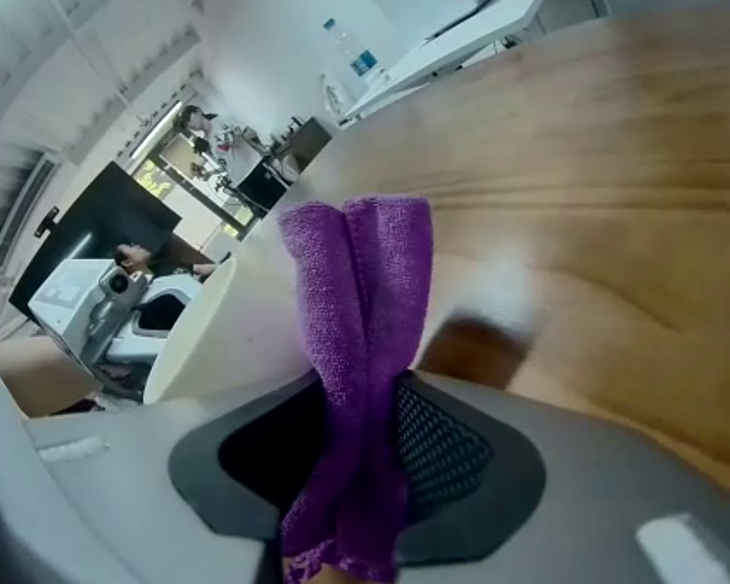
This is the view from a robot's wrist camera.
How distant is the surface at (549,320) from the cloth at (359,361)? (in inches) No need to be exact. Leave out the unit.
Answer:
3
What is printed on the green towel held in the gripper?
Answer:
The towel is purple, with no visible print.
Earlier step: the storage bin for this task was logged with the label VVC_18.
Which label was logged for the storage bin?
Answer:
VVC_18
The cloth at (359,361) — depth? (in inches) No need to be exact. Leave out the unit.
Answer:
4
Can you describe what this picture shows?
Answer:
A gripper holds a folded purple cloth beside a wooden surface, with people and equipment in a bright room behind it.
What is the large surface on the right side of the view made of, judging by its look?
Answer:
Wood, or a wood-grain finish
